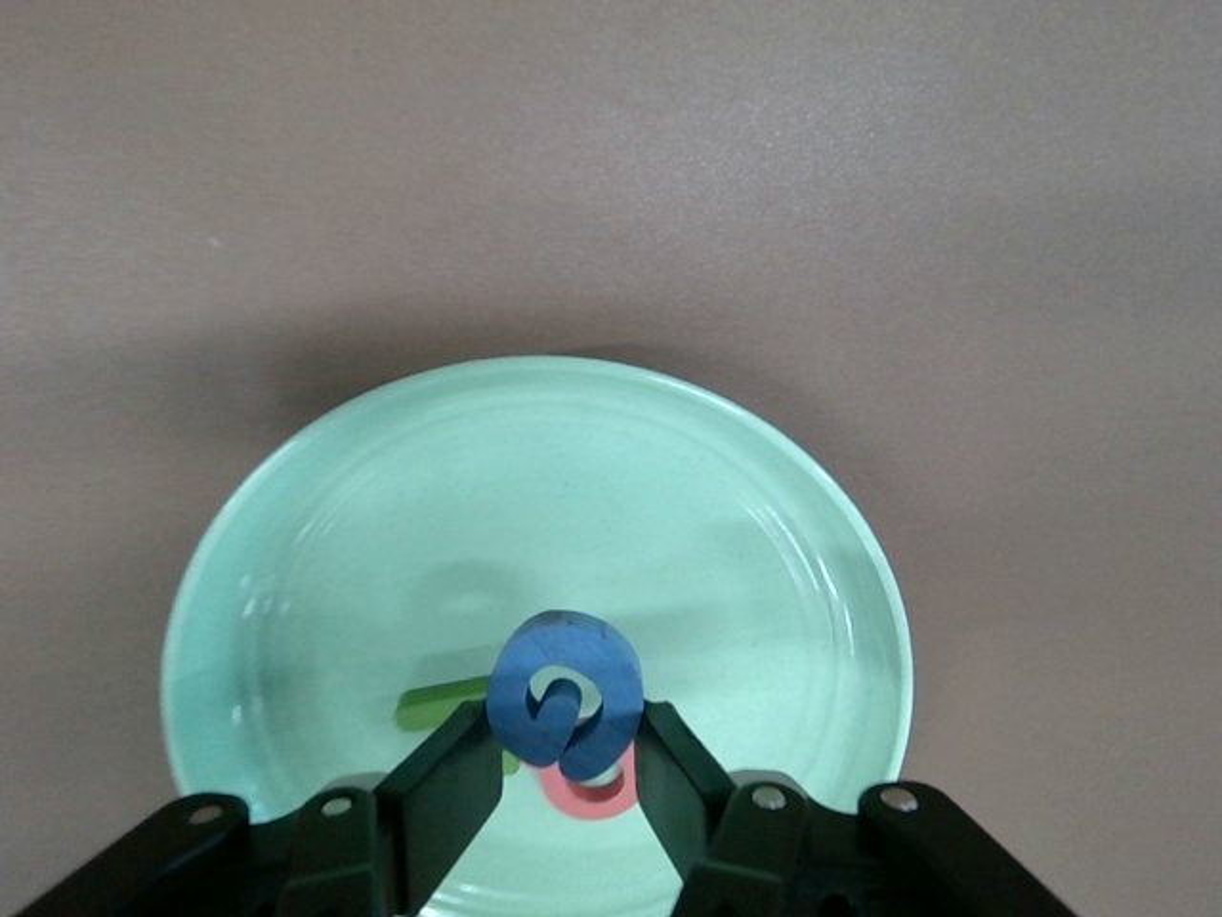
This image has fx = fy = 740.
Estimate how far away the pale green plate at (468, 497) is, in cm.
18.5
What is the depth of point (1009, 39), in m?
0.18
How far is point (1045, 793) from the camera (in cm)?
23.8
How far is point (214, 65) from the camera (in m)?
0.17
